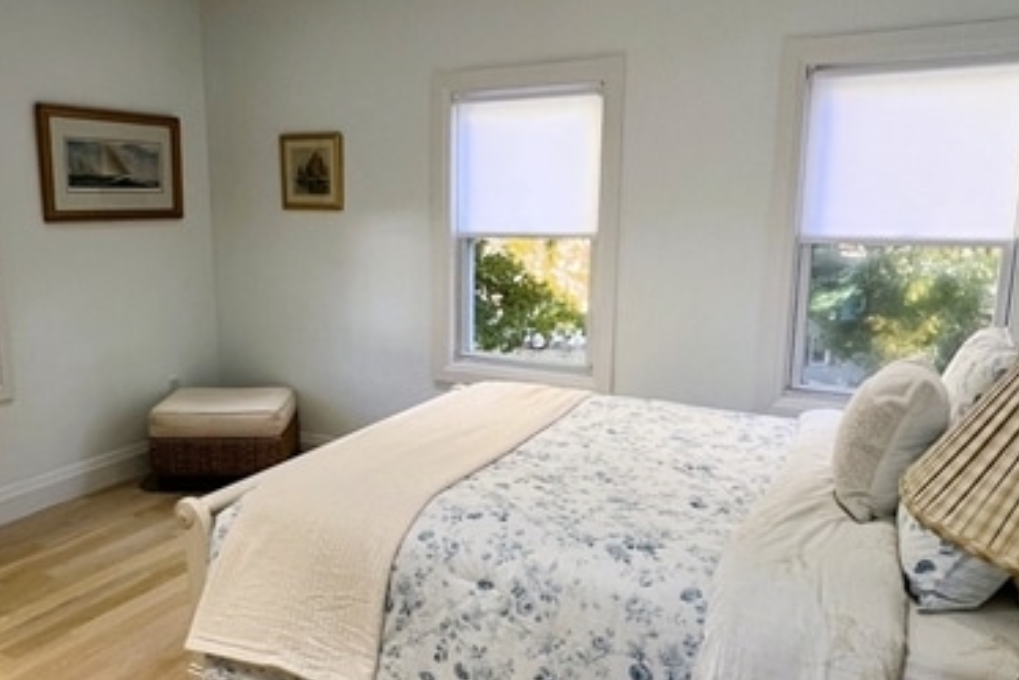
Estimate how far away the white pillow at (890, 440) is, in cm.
199.5
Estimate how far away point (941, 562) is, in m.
1.656
